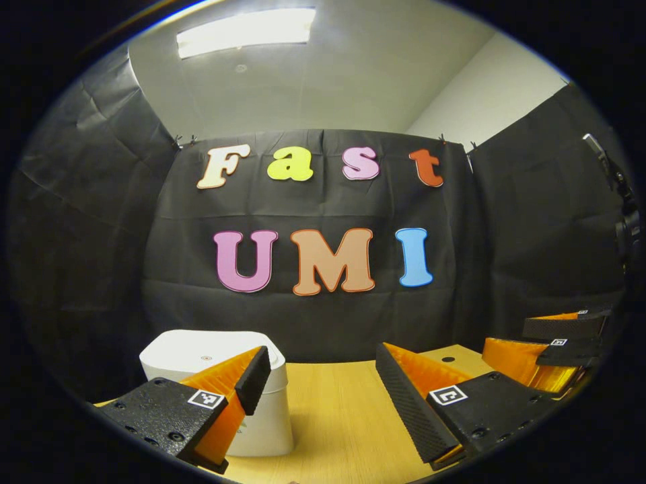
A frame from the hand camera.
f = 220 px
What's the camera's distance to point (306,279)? Roughly 30.4 inches.
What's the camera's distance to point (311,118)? Roughly 79.2 inches.
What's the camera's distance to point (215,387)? Roughly 2.9 inches.
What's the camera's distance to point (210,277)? Roughly 30.5 inches.
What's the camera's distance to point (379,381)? Roughly 19.5 inches.
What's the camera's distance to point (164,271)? Roughly 30.9 inches.
